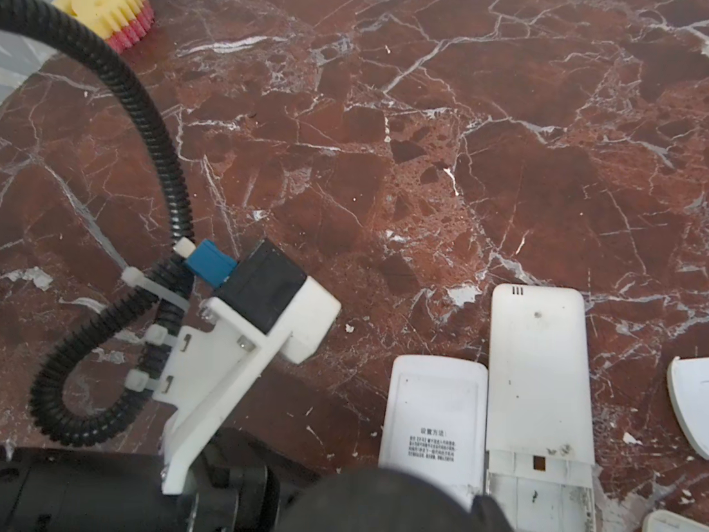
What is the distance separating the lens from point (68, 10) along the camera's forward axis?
51.0 cm

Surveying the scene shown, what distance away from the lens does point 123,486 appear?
0.156 metres

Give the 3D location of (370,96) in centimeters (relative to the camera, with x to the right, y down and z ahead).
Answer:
(1.6, -14.3, 39.4)

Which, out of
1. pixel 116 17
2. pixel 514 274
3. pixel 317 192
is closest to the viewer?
pixel 514 274

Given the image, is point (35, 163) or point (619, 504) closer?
point (619, 504)

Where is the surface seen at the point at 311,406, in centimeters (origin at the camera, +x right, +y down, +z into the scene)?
(-2.5, 8.1, 27.0)

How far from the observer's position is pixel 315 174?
0.362 m

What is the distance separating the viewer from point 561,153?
0.317 meters

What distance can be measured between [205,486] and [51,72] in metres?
0.553

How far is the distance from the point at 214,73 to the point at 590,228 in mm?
386

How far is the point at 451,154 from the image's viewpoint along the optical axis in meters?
0.340

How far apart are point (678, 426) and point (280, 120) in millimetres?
366

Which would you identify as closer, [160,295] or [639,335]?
[160,295]

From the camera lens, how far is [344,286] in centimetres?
30.5

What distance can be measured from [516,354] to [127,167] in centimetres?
37.0

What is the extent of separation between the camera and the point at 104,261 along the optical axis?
1.205ft

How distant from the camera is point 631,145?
0.307 meters

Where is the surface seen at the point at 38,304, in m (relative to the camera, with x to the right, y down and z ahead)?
(-0.241, 0.028, 0.361)

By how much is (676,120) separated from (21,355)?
51.2 centimetres

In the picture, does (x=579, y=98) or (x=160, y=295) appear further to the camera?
(x=579, y=98)

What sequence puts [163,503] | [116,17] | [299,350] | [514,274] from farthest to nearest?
1. [116,17]
2. [514,274]
3. [299,350]
4. [163,503]

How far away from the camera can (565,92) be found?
34.5 centimetres

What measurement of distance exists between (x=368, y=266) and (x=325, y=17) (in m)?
0.298
